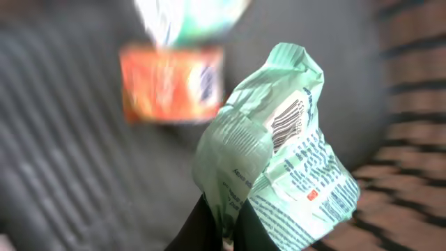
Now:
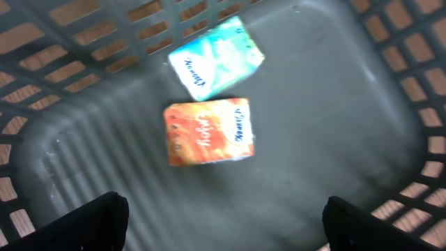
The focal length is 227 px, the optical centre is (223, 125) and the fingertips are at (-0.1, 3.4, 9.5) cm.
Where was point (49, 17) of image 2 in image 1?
out of view
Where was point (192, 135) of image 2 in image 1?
[153, 91]
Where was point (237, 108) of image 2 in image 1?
[207, 65]
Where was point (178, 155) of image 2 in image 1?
[136, 110]
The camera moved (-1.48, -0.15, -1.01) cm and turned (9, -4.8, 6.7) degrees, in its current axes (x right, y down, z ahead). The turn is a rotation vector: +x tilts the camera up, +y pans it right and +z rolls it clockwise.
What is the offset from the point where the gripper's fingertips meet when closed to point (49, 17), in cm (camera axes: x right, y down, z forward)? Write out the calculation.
Match in image 1: out of view, so can't triangulate
Depth ≈ 12.3 cm
Right of the camera ≈ -9.6 cm
Down from the camera ≈ -5.9 cm
Offset = (right, down, depth) − fingertips = (-9.6, -5.9, 12.3) − (-0.1, 3.4, 9.5) = (-9.5, -9.3, 2.8) cm
Between the fingers? no
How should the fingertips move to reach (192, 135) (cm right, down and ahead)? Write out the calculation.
Match in image 1: (153, 91)
Lens distortion: small
Without the rotation = (153, 91) rotated by (-9, 4.8, -6.7) degrees = (173, 134)
Disparity in x = 173 − 192 = -19 px
Pixels from centre = 173 − 223 = -50 px
Depth = (focal length × move right − pixels from centre × move ahead) ÷ disparity = (227 × (-1.48) − (-50) × (-1.01)) ÷ (-19) = (-335.96 − 50.5) ÷ (-19) = -386.46 ÷ (-19) = 20.3 cm
Right of the camera = (x − centre x) × depth ÷ focal length = (192 − 223) × 20.3 ÷ 227 = -2.8 cm
Down from the camera = (y − centre y) × depth ÷ focal length = (135 − 125) × 20.3 ÷ 227 = 0.9 cm
Offset = (right, down, depth) − fingertips = (-2.8, 0.9, 20.3) − (-0.1, 3.4, 9.5) = (-2.7, -2.5, 10.8) cm
Between the fingers? no
